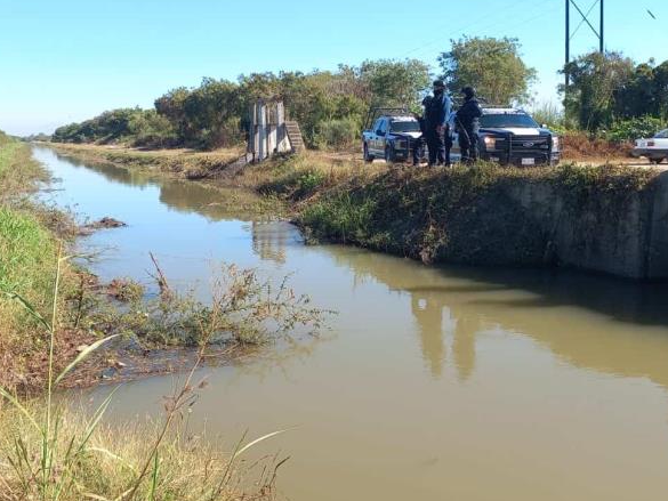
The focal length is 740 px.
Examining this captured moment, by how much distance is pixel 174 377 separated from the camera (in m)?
7.74

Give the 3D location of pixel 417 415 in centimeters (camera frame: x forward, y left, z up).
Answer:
(698, -76, -153)

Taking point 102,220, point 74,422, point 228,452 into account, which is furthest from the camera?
point 102,220

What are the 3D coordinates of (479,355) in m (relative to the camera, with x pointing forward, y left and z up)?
(9.07, -1.71, -1.25)

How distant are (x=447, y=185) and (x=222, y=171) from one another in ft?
65.7

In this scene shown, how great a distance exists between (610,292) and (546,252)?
6.57 ft

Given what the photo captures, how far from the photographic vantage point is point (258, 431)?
6497mm

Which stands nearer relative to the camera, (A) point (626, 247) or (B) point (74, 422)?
(B) point (74, 422)

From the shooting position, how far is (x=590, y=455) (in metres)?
6.23

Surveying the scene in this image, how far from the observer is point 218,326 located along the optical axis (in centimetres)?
887

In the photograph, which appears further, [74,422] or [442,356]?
[442,356]

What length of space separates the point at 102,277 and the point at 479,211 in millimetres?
7171

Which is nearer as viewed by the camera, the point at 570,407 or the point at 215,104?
the point at 570,407

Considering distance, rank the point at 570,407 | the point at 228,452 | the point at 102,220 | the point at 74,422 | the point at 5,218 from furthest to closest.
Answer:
the point at 102,220 → the point at 5,218 → the point at 570,407 → the point at 228,452 → the point at 74,422

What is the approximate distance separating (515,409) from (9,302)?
532 cm

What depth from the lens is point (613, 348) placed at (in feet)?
30.7

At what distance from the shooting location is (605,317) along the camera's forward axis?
35.2ft

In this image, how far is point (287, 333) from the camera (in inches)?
372

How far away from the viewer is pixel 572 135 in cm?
2473

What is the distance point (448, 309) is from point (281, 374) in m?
3.98

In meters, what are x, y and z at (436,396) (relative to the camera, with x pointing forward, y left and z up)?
(7.54, -1.01, -1.46)

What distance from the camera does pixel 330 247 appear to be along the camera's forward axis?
53.7 ft

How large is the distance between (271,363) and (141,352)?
1.51 m
